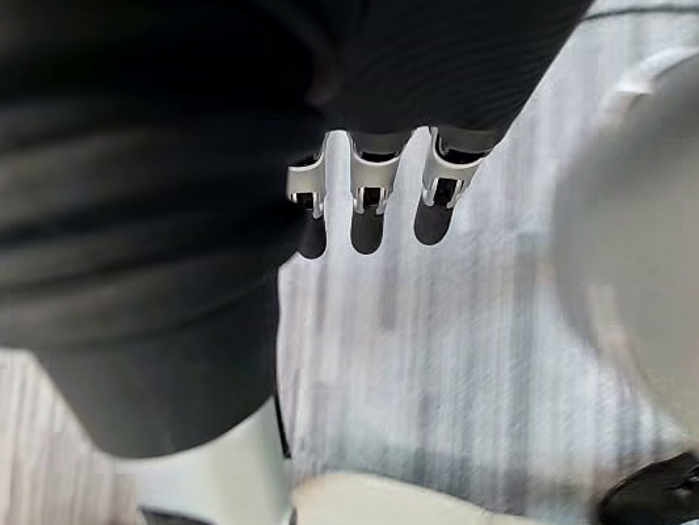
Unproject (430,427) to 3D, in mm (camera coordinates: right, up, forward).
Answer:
(114, -232, 552)

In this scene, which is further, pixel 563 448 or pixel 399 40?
pixel 563 448

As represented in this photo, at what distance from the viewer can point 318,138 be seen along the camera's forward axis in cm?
6.5

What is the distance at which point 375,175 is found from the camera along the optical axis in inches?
6.13

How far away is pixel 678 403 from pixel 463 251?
432 mm

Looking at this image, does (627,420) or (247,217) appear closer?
(247,217)

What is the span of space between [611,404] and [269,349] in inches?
21.77

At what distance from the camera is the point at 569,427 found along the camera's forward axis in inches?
19.47

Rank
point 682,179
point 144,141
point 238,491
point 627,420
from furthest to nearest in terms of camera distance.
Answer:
1. point 627,420
2. point 682,179
3. point 238,491
4. point 144,141

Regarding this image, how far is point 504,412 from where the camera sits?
52.2 cm

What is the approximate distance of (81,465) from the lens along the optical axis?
806mm

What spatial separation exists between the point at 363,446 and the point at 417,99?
0.592 meters

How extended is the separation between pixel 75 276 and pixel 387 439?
59.2cm

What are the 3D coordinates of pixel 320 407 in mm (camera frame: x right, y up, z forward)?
(-46, -231, 619)

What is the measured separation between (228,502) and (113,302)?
1.54 inches

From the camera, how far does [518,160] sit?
550 millimetres

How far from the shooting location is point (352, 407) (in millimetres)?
598

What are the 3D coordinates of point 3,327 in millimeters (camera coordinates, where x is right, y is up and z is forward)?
(-44, -8, 48)

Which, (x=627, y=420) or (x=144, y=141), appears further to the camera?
(x=627, y=420)

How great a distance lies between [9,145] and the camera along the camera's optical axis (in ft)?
0.129

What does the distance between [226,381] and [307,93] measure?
44mm

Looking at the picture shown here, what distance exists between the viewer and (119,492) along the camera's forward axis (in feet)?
2.490

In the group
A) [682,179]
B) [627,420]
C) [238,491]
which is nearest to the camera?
[238,491]
